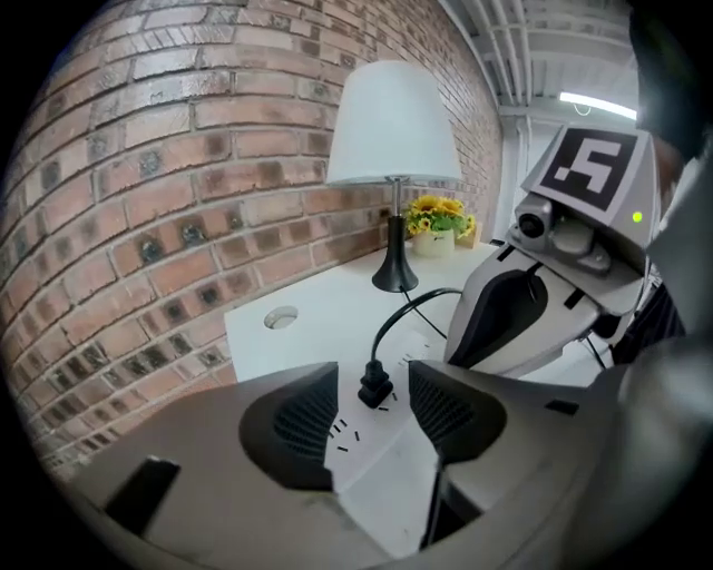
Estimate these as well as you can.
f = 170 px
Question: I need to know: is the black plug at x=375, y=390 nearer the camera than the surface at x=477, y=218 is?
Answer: yes

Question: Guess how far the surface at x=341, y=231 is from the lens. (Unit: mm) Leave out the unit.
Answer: 400

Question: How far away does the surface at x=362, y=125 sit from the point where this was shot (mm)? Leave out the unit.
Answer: 154

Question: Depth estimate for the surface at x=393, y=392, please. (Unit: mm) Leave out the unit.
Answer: 125

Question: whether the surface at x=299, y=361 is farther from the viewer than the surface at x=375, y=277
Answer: no

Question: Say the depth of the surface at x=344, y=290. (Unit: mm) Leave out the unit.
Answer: 322

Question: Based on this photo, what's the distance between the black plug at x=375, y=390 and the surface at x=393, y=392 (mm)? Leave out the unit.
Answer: 27

